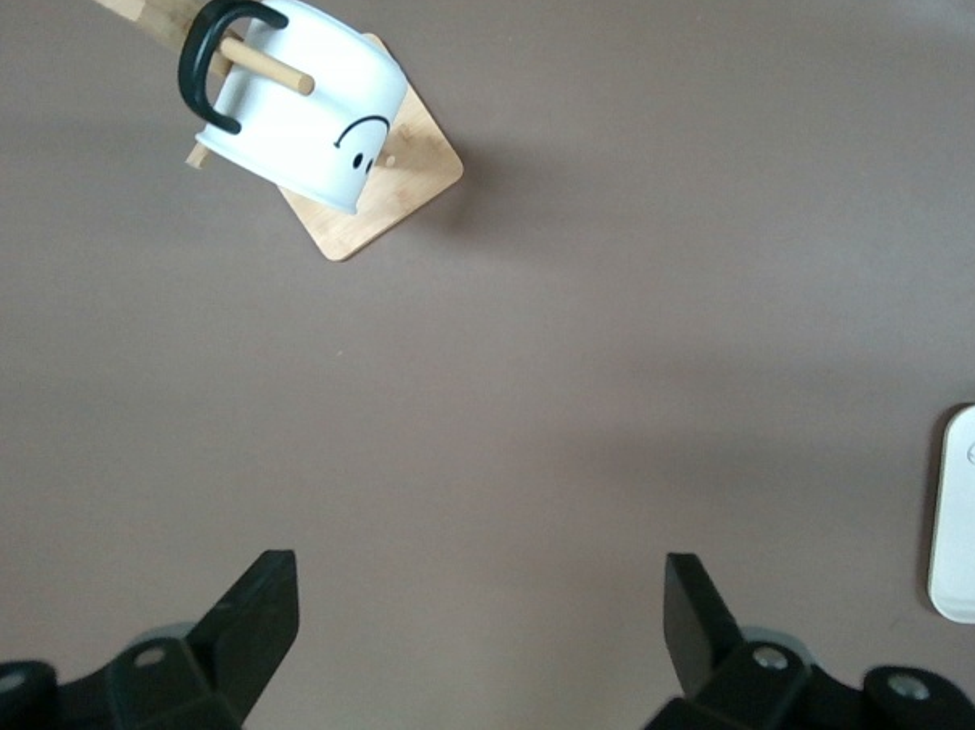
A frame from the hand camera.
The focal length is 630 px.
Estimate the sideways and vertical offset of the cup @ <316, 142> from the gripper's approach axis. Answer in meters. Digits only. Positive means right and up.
-0.10, 0.16
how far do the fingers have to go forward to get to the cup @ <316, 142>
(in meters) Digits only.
0.17
